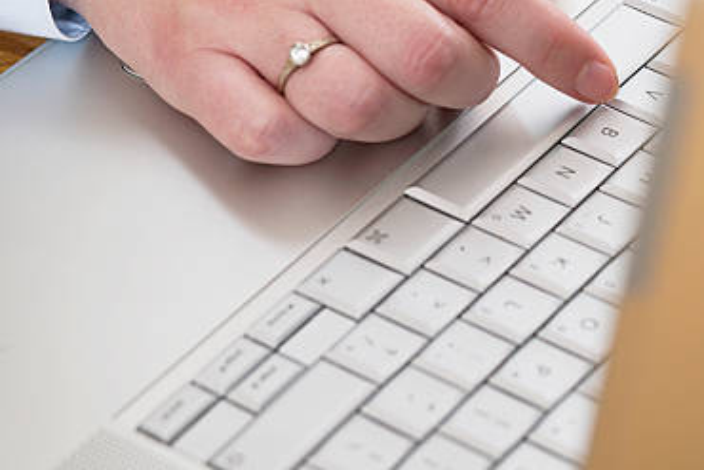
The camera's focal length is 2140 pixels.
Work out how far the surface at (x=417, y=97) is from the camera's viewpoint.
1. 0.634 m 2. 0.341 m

1

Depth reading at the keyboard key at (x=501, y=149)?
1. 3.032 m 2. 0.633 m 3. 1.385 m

2

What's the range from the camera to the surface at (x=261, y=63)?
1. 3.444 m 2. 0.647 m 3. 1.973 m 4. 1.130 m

2

